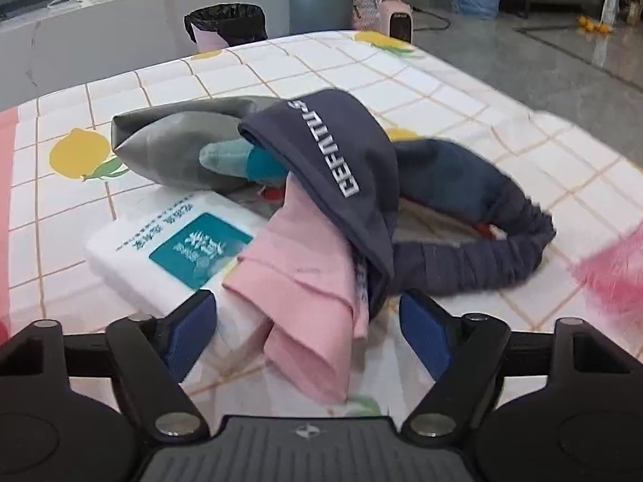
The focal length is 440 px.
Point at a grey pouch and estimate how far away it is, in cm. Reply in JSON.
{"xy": [157, 143], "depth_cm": 19.0}
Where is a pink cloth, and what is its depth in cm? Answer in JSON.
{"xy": [293, 272], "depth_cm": 15.8}
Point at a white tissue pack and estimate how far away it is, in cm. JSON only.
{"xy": [177, 243], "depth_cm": 18.5}
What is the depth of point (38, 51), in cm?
120.1
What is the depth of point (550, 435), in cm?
5.1
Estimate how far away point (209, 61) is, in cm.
39.0
